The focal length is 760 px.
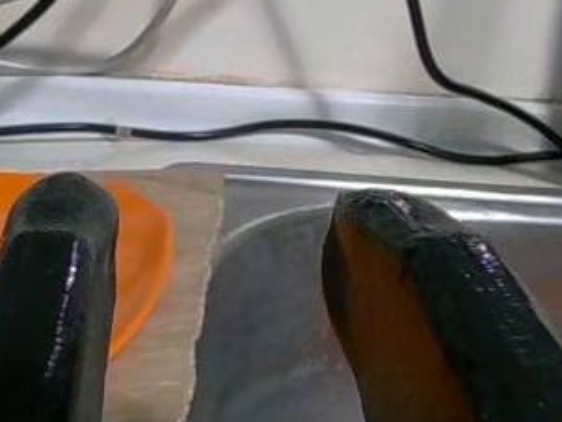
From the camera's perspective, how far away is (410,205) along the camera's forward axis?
0.10 meters

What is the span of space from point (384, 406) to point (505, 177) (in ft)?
1.34

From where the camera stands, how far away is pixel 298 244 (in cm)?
38.8

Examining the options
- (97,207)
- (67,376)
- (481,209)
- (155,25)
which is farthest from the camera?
(155,25)

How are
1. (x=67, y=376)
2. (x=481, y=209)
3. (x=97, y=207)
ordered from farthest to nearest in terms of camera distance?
1. (x=481, y=209)
2. (x=97, y=207)
3. (x=67, y=376)

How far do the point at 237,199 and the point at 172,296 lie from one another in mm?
141

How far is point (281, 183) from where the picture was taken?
1.361 feet

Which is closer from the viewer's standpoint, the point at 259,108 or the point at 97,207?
the point at 97,207

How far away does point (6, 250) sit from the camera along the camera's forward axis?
0.07 m

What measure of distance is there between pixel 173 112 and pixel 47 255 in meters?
0.42

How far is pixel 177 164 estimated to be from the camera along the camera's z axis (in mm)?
431

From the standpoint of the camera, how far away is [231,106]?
1.606ft

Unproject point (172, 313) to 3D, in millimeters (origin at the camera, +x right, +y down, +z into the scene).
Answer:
(-36, 33, 241)

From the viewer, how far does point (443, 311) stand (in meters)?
0.07

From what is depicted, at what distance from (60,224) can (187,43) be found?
0.42m

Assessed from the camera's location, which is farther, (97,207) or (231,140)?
(231,140)

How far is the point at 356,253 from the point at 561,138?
41.8 cm

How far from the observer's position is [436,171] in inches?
18.50

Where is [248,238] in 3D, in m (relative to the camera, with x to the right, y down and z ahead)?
(-0.017, 0.013, 0.365)

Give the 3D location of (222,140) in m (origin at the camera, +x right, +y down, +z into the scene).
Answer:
(-0.039, -0.047, 0.485)

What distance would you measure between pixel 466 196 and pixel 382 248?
0.35 meters

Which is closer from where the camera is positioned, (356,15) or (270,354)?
(270,354)

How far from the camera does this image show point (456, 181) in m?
0.46
